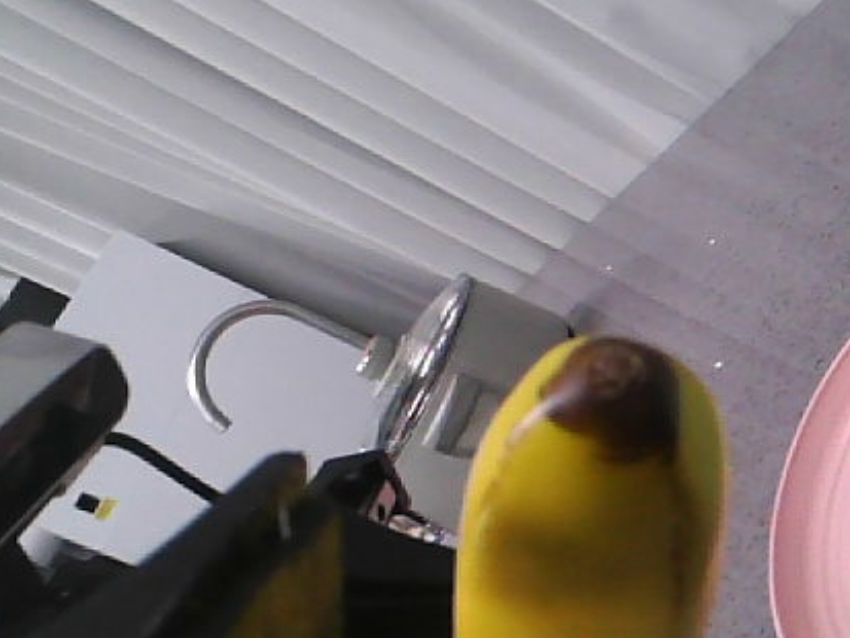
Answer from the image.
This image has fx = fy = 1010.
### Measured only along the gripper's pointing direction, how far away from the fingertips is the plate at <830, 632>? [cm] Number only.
24.6

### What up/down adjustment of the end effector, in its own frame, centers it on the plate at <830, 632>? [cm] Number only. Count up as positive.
-23.4

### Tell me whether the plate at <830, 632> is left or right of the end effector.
right

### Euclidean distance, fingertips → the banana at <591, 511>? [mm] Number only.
5

